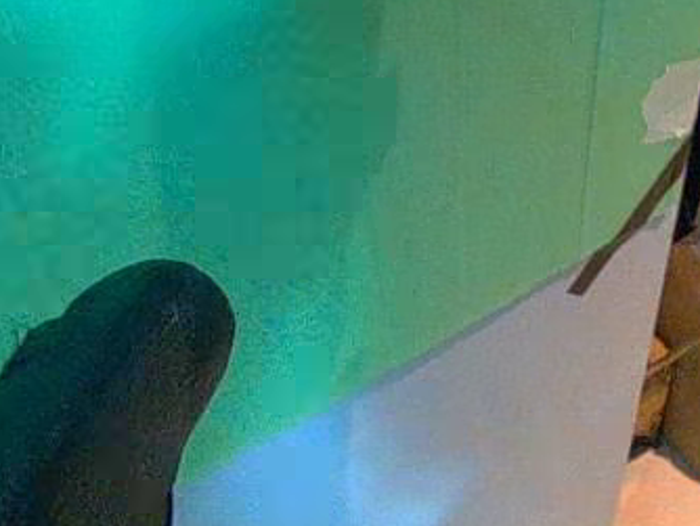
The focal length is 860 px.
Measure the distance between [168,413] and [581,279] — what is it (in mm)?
423

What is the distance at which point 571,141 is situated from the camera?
397 millimetres

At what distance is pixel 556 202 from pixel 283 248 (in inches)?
6.16

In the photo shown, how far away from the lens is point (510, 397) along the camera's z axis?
1.691ft

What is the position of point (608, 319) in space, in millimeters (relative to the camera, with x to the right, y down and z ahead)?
(164, 36, 532)

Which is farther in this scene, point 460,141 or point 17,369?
point 460,141

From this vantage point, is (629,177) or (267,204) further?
(629,177)

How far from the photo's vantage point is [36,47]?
23.7cm

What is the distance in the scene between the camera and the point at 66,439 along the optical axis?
0.222ft

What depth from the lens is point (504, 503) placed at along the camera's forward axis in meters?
0.62

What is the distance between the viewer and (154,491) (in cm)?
8.2

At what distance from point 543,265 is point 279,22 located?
0.23 metres

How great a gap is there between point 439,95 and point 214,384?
24.7cm

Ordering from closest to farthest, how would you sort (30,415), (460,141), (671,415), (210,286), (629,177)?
(30,415), (210,286), (460,141), (629,177), (671,415)

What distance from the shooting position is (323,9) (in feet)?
0.92

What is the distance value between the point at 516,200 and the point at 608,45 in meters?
0.08

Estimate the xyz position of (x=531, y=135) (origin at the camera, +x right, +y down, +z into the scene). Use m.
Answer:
(0.082, -0.057, 0.378)

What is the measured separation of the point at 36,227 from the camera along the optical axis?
0.27 meters

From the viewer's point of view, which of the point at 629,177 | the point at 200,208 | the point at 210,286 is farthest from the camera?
the point at 629,177

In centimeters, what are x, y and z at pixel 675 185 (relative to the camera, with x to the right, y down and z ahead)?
(18.7, -4.4, 47.8)

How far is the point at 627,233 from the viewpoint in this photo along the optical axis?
480 millimetres

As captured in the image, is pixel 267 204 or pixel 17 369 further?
pixel 267 204

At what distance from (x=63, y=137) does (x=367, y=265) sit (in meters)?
0.15
